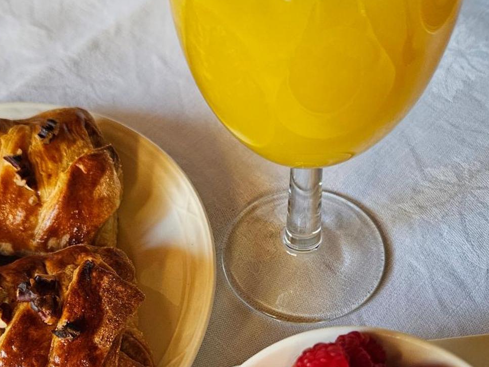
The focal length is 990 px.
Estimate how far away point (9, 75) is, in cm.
49.3
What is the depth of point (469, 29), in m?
0.47
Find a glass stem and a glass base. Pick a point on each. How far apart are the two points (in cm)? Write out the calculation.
Glass stem: pixel (304, 209), depth ≈ 40.2 cm
Glass base: pixel (308, 270), depth ≈ 40.7 cm
Gap in the image plane ≈ 2.5 cm
Depth gap = 40.7 - 40.2 = 0.5 cm
Straight-line distance = √(gap in the image plane² + depth gap²) = √(2.5² + 0.5²) = 2.5 cm
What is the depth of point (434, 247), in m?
0.40
